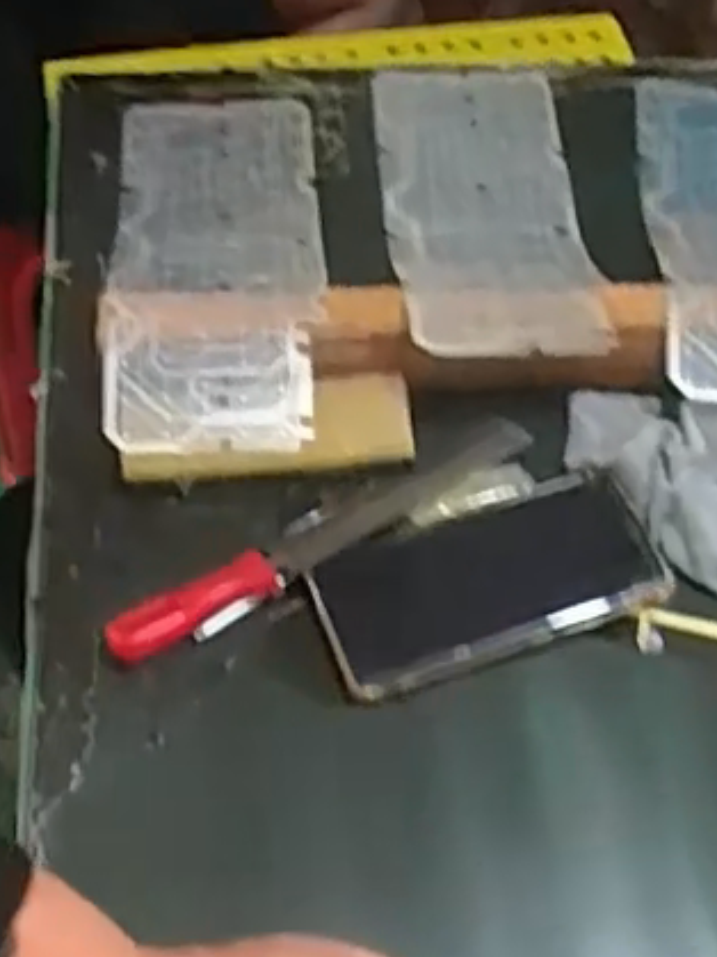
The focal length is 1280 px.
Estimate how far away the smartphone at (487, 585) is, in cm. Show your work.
Edge pixels: (326, 641), (645, 531)
Actual size across the view: about 16.1 cm
Apparent size = sqrt((645 - 326)^2 + (641 - 531)^2) = 337 px
Depth = focal length * actual size / apparent size = 1280 * 16.1 / 337 = 61.2 cm
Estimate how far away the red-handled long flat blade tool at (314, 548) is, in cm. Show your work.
Edge pixels: (108, 654), (525, 431)
Actual size across the view: about 22.2 cm
Apparent size = sqrt((525 - 108)^2 + (654 - 431)^2) = 473 px
Depth = focal length * actual size / apparent size = 1280 * 22.2 / 473 = 60.1 cm
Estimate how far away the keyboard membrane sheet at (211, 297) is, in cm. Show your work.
Edge pixels: (211, 102), (211, 451)
Actual size across the view: about 19.2 cm
Apparent size = 451 - 102 = 349 px
Depth = focal length * actual size / apparent size = 1280 * 19.2 / 349 = 70.4 cm
